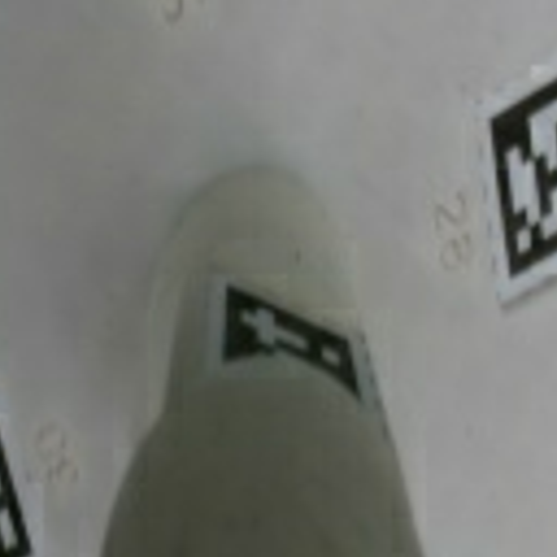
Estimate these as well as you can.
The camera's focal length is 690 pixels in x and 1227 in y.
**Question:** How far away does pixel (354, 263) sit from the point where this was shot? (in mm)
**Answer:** 140 millimeters.

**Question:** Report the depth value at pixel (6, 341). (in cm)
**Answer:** 13.8 centimeters.

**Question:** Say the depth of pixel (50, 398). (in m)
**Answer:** 0.141 meters.

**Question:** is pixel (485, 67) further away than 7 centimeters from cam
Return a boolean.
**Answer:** True

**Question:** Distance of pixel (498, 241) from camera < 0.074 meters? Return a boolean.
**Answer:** False

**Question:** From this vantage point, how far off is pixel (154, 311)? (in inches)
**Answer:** 5.4 inches.

